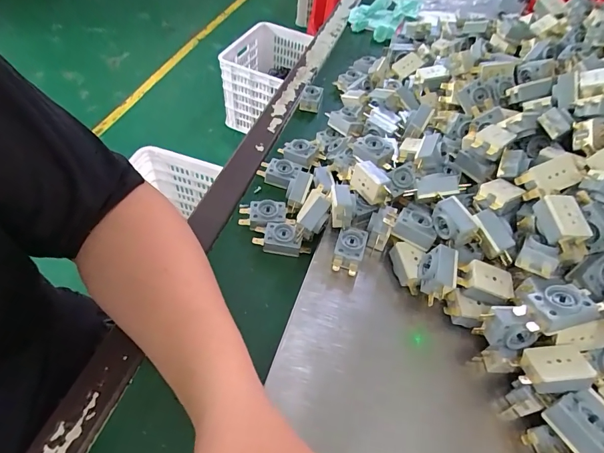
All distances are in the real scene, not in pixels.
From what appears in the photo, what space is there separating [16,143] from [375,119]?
0.351m

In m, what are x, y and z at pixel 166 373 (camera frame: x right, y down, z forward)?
(-0.092, 0.100, 0.256)

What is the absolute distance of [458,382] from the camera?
0.315 m

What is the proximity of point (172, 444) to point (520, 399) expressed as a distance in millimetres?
258

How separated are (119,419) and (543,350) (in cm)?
31.8

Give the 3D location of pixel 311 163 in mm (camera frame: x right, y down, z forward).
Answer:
(11, -74, 441)

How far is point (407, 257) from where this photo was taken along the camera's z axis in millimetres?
336

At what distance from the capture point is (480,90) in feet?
1.383

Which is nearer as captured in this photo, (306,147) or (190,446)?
(190,446)

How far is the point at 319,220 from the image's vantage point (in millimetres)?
352

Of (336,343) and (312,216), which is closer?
(336,343)

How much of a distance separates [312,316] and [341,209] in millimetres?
98

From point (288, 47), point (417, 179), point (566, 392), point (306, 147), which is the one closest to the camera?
point (566, 392)

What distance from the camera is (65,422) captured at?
0.899 ft

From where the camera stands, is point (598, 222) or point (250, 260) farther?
point (250, 260)

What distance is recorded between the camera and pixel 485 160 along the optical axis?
350mm

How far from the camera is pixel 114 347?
309 millimetres

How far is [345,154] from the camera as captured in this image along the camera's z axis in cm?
41.3

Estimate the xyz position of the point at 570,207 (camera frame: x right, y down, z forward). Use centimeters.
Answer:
(21.3, -1.5, 29.8)

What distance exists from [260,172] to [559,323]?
1.031 feet

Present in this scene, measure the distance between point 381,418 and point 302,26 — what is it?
2195 mm

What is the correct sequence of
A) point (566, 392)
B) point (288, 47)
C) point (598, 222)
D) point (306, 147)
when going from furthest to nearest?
point (288, 47) → point (306, 147) → point (598, 222) → point (566, 392)

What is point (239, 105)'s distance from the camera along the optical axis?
165.8 centimetres
